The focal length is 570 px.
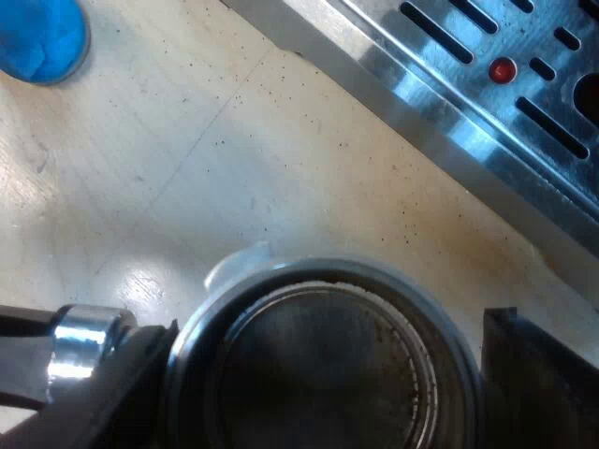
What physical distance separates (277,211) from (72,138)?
10.8 cm

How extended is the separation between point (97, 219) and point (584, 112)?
0.750ft

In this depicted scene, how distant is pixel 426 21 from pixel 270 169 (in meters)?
0.10

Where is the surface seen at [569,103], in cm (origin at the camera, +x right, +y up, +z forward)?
(10.7, 5.4, 23.6)

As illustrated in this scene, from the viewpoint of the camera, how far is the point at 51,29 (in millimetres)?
274

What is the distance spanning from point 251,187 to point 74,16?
0.12m

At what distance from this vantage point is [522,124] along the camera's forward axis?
235 mm

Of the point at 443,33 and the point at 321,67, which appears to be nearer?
the point at 443,33

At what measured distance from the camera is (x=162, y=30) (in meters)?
0.29

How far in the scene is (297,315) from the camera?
0.12 metres

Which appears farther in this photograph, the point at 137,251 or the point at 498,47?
the point at 137,251

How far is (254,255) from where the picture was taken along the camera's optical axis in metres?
0.29

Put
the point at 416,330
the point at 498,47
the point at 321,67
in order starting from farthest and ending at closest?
the point at 321,67 > the point at 498,47 > the point at 416,330

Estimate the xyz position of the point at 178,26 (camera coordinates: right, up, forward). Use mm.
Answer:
(-65, 104, 288)

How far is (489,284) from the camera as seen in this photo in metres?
0.29

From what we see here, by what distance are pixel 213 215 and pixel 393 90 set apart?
0.11 m

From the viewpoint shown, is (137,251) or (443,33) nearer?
(443,33)

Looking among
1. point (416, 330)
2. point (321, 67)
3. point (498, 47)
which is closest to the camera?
point (416, 330)

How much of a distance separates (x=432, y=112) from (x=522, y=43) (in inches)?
1.78

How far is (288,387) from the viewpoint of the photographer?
0.12m

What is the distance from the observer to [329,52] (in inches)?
9.68

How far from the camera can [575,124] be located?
0.774ft

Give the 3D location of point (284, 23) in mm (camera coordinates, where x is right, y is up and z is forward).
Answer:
(-10, 91, 248)
